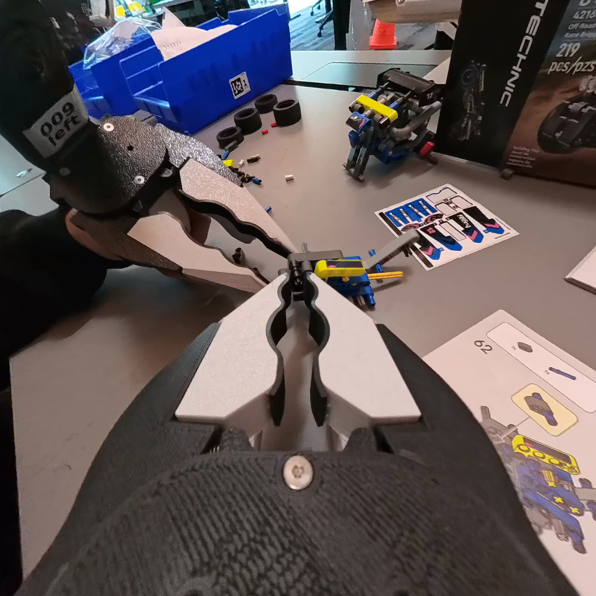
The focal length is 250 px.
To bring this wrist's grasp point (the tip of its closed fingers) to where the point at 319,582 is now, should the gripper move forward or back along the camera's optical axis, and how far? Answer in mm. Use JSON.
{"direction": "back", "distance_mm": 115}

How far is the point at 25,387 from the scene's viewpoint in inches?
8.51

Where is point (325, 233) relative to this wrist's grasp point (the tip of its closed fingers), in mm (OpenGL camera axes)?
(27, 49, -93)

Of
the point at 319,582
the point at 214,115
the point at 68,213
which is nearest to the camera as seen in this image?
the point at 319,582

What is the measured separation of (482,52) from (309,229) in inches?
7.54

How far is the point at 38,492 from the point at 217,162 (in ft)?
0.822

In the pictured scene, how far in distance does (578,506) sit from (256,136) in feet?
1.649

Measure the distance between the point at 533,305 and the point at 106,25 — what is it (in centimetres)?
149.3

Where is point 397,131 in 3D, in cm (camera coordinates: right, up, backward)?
(10.0, 16.6, -25.0)

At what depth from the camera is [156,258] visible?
0.510 ft

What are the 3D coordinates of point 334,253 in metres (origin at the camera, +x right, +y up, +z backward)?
(0.025, 0.030, -0.171)

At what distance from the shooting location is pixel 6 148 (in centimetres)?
73.3

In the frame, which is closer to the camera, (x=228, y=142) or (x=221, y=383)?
(x=221, y=383)

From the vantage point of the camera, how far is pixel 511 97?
0.201 metres

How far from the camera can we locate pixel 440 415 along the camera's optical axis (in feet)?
0.210

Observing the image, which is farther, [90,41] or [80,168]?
[90,41]

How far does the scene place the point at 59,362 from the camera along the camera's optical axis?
22.5cm

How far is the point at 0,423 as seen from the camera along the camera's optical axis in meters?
0.209

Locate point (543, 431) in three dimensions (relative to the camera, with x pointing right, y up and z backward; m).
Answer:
(0.122, -0.067, -0.124)

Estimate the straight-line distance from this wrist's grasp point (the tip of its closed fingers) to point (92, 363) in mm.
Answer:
201

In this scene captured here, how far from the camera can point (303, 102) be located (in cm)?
44.7

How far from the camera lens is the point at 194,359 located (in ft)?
0.260

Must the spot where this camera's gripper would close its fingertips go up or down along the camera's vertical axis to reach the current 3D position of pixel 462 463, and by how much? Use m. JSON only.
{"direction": "down", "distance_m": 0.051}

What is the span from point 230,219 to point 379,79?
22.4 centimetres

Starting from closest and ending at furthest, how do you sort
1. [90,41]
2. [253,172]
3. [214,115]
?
[253,172] < [214,115] < [90,41]

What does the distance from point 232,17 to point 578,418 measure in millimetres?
853

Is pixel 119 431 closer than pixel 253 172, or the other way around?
pixel 119 431
